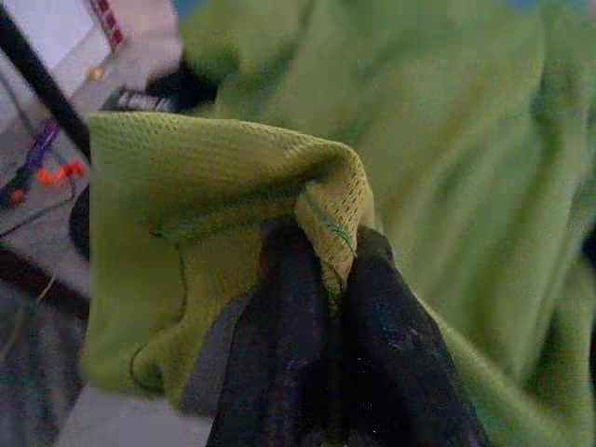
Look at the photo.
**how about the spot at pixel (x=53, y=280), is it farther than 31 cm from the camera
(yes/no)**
yes

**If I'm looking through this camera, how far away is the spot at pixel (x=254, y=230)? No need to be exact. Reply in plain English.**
Around 10 cm.

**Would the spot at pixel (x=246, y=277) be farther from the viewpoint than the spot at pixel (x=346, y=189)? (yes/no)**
yes

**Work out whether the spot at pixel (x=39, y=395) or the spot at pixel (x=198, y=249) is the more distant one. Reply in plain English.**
The spot at pixel (x=39, y=395) is the farther one.

